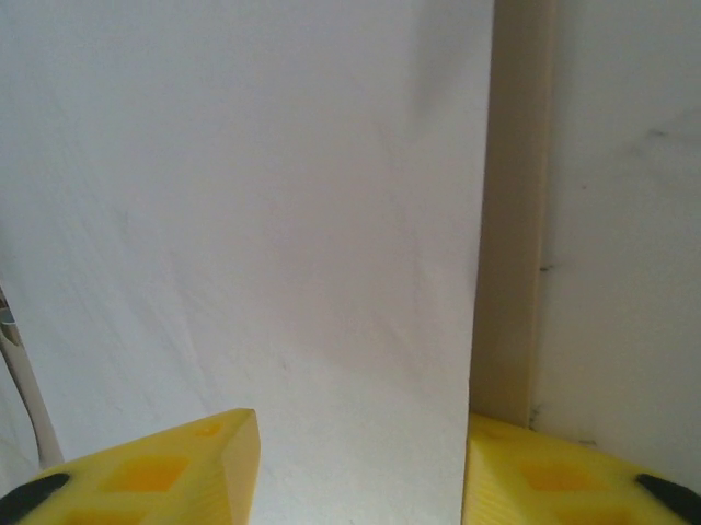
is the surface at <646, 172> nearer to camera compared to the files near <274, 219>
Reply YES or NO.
YES
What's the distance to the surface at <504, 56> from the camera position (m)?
0.064
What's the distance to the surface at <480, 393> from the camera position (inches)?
3.4
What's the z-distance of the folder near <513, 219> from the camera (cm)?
7.1
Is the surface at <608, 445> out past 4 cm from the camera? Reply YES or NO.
YES
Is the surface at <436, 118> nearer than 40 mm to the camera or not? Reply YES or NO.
NO
